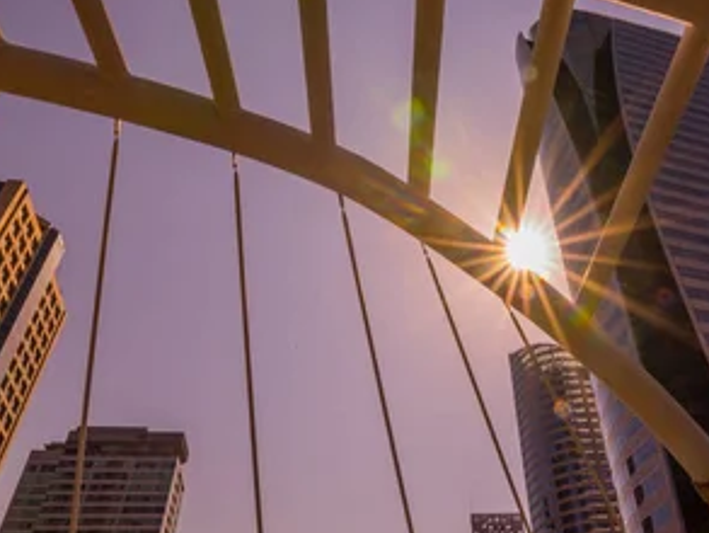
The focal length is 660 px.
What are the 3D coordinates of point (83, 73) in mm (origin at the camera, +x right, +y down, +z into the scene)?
(-2122, -1593, 5790)

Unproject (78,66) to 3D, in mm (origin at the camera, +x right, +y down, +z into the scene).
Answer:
(-2170, -1659, 5817)

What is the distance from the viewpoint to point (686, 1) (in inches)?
121

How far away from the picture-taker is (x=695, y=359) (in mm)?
65462

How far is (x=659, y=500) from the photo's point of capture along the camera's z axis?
6473cm

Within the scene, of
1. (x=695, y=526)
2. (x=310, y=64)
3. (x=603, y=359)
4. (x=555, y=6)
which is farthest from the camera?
(x=695, y=526)

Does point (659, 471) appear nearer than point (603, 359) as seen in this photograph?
No

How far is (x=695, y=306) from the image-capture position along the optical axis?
6800cm

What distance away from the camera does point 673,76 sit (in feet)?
13.2

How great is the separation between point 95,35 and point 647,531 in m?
75.1

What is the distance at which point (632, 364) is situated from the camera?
5.83 metres

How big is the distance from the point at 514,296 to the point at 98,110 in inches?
156

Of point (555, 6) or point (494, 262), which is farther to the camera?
point (494, 262)

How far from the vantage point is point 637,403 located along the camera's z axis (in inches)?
224

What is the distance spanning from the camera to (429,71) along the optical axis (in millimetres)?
4584

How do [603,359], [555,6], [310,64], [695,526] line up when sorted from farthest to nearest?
1. [695,526]
2. [603,359]
3. [310,64]
4. [555,6]

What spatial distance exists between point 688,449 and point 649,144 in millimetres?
2655

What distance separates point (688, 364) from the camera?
66072 millimetres

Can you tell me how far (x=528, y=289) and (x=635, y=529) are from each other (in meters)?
76.9

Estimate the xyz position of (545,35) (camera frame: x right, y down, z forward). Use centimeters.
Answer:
(127, -152, 410)

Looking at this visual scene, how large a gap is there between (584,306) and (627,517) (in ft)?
262

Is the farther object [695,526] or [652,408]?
[695,526]

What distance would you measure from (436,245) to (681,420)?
104 inches
